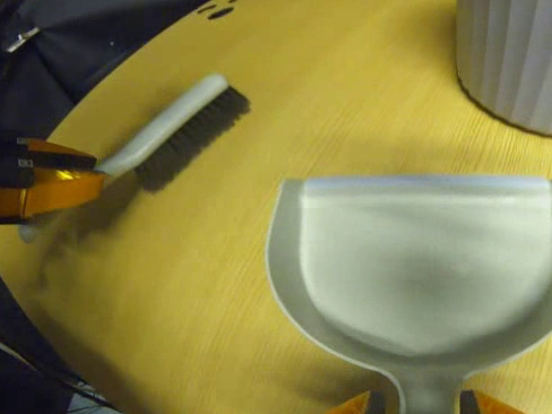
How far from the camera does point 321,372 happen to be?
0.207 meters

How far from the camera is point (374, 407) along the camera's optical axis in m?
0.119

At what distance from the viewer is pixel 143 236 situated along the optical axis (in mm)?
340

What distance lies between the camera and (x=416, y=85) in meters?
0.326

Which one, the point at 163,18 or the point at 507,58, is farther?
the point at 163,18

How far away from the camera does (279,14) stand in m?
0.546

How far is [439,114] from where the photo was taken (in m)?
0.293

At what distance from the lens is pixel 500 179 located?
20.4 cm

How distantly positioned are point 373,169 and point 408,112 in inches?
3.16

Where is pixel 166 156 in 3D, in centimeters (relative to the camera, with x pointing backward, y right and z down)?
(-34.3, -11.0, -5.6)

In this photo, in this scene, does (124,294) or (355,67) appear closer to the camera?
(124,294)

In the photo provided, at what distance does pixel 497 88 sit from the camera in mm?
242

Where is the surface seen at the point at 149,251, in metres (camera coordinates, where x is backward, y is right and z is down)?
(-0.325, -0.122, 0.042)

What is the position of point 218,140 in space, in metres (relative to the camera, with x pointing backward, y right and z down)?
(-0.377, -0.064, -0.078)

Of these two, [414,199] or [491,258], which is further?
[414,199]

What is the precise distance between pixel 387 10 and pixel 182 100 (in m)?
0.335

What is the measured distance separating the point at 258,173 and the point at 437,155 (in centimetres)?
15.5

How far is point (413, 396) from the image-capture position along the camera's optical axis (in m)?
0.136

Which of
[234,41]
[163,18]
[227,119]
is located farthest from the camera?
[163,18]

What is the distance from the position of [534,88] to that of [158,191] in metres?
0.357

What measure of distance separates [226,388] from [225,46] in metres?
0.516

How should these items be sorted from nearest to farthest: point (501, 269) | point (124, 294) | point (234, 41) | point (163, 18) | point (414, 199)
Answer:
point (501, 269) < point (414, 199) < point (124, 294) < point (234, 41) < point (163, 18)

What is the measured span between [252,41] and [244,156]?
276mm
